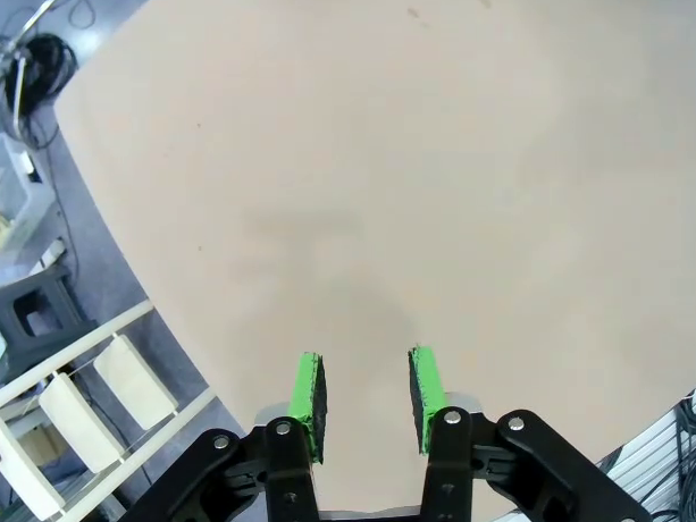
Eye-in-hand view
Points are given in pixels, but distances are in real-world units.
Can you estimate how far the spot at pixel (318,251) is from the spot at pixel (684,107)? It comes to 341 mm.
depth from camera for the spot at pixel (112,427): About 1473 mm from the camera.
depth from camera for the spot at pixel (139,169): About 321 mm from the camera.
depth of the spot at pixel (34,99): Looks like 1276 mm.
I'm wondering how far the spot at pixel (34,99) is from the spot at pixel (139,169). I'd say 1602 mm.
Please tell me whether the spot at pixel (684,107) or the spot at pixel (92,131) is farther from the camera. The spot at pixel (92,131) is further.
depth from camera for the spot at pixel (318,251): It's about 313 mm away.
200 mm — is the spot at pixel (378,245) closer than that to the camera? No.
